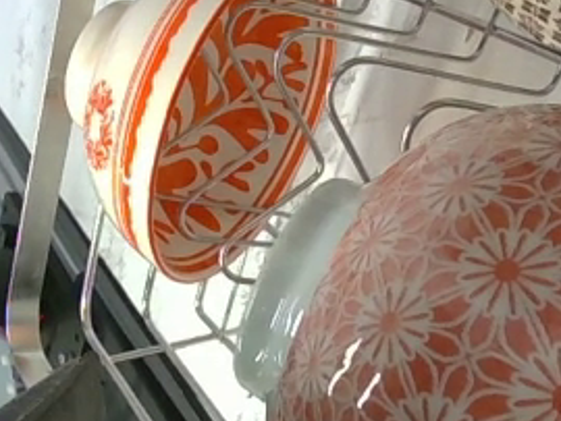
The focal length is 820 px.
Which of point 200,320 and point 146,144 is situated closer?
point 146,144

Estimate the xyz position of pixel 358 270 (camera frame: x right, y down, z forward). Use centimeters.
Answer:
(1.2, 0.9, 12.6)

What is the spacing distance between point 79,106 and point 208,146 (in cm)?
4.3

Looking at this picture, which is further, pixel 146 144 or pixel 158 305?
pixel 158 305

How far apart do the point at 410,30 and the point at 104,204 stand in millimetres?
138

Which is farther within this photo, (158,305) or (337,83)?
(158,305)

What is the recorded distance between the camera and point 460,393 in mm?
106

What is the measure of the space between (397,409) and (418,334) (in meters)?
0.011

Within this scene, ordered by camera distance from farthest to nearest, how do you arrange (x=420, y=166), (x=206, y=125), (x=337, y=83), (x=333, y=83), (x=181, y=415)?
(x=181, y=415)
(x=337, y=83)
(x=333, y=83)
(x=206, y=125)
(x=420, y=166)

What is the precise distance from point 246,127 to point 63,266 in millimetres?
352

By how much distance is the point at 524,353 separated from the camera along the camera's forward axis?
0.104m

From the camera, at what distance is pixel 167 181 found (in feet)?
0.854

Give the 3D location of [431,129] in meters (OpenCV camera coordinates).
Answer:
(0.057, -0.030, 0.307)

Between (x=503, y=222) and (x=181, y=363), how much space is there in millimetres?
366

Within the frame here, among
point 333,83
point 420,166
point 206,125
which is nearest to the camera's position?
point 420,166

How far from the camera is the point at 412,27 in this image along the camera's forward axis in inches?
12.48

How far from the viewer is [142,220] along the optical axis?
0.236 m

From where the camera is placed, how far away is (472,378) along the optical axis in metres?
0.106

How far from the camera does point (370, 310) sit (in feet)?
0.391

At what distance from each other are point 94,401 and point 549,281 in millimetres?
80

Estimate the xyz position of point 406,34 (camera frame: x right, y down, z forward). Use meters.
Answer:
(0.048, -0.067, 0.315)

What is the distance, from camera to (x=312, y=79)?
0.305 metres

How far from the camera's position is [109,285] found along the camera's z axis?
539mm
